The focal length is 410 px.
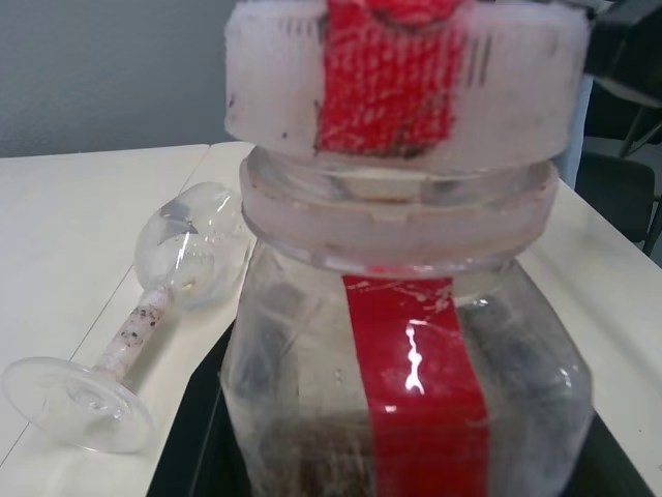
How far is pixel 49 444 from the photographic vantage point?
21.4 centimetres

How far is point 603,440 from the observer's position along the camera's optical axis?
2.57 inches

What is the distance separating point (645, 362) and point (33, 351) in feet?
1.257

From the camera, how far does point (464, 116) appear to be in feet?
0.246

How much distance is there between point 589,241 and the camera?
0.325 meters

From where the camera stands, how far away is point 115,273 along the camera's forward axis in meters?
0.335

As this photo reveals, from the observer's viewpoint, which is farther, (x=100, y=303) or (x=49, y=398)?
(x=100, y=303)

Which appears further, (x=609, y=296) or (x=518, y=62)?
(x=609, y=296)

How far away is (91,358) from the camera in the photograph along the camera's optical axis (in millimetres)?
262

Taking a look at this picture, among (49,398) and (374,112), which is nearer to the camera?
(374,112)

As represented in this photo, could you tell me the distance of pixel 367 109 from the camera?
0.073 meters

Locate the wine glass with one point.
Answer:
[155,322]

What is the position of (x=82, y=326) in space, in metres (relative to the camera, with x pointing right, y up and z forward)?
(-0.178, -0.053, 0.289)

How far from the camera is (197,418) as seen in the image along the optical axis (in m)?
0.063

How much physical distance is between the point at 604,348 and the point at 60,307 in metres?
0.376

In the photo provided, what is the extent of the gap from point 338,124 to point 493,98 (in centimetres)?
2.9

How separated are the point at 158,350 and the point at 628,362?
0.282m

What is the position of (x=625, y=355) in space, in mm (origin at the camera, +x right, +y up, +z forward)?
(170, -60, 235)
